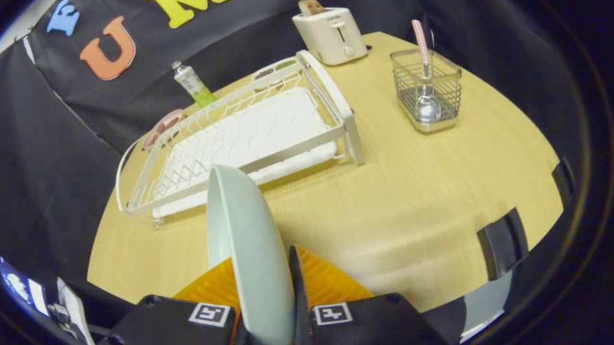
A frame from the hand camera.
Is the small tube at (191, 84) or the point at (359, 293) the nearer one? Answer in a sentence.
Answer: Out of the small tube at (191, 84) and the point at (359, 293), closest to the camera is the point at (359, 293).
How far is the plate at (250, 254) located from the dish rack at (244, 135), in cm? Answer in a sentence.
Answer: Measured in 3D, the distance from the plate at (250, 254) to the dish rack at (244, 135) is 34.1 cm.
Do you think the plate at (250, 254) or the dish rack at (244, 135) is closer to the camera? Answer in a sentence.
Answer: Of the two, the plate at (250, 254) and the dish rack at (244, 135), the one nearest the camera is the plate.
